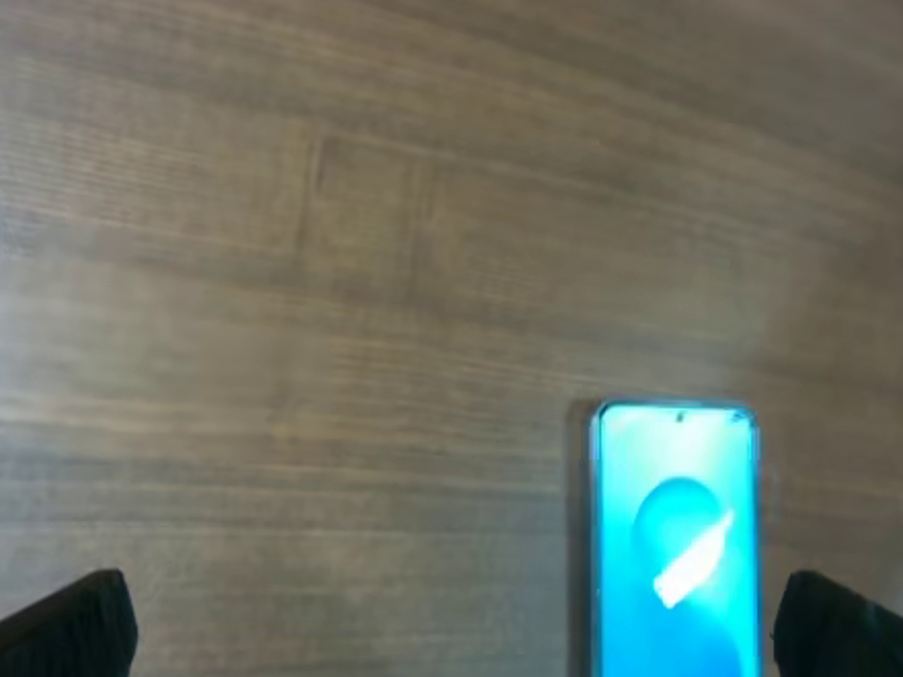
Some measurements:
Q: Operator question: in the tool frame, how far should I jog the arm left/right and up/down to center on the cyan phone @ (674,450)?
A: 7.4 centimeters to the right and 5.5 centimeters down
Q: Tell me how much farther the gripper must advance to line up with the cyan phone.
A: About 12.5 centimeters
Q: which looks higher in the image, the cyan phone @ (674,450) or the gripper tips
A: The cyan phone @ (674,450)
